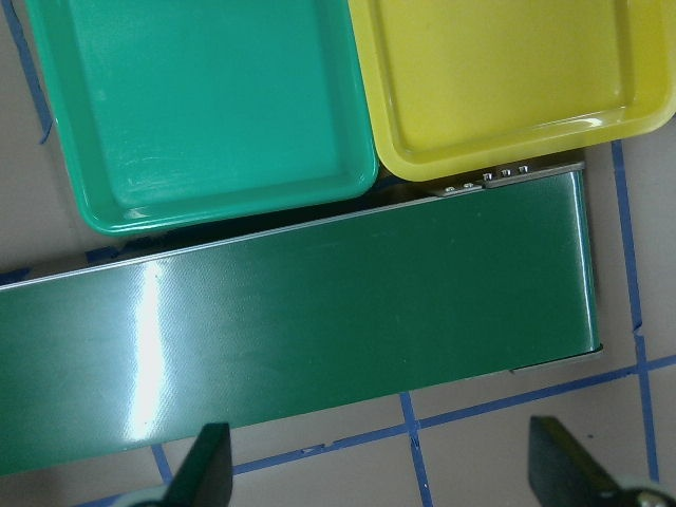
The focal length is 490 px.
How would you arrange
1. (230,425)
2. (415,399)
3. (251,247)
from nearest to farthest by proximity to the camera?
(251,247) < (230,425) < (415,399)

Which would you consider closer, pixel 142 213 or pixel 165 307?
pixel 165 307

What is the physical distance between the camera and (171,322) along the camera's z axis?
382mm

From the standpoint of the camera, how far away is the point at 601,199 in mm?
451

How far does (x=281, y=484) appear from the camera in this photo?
0.490 metres

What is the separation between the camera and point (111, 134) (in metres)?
0.414

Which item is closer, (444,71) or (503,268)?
(503,268)

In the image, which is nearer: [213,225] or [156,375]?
[156,375]

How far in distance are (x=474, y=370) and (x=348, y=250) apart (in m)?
0.143

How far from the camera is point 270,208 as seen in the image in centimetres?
41.3

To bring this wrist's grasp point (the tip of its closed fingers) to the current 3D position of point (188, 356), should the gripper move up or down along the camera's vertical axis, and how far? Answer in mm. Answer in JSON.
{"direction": "down", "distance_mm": 24}

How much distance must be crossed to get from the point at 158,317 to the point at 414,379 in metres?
0.208

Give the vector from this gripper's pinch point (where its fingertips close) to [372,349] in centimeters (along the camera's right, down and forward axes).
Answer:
(1.4, 1.9, 23.3)

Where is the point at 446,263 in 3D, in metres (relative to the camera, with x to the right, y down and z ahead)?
(0.083, 0.008, 0.383)

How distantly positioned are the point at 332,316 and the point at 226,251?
0.314 ft

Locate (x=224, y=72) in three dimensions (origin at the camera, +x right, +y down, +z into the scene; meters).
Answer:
(-0.097, -0.152, 0.410)

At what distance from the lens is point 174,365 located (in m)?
0.388

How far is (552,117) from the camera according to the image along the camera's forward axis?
1.423ft

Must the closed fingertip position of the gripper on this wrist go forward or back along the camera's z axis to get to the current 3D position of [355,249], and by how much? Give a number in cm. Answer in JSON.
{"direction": "forward", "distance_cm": 21.8}

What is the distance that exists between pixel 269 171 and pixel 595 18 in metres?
0.309

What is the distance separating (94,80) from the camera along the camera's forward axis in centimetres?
40.5

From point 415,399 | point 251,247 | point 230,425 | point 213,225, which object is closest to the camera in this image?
point 251,247

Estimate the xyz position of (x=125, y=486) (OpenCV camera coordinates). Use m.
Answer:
(-0.210, 0.228, 0.479)

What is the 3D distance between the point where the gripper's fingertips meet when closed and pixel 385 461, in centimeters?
36.4

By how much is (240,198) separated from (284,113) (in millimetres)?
82

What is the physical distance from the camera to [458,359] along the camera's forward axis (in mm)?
397

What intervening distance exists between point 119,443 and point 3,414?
0.093 m
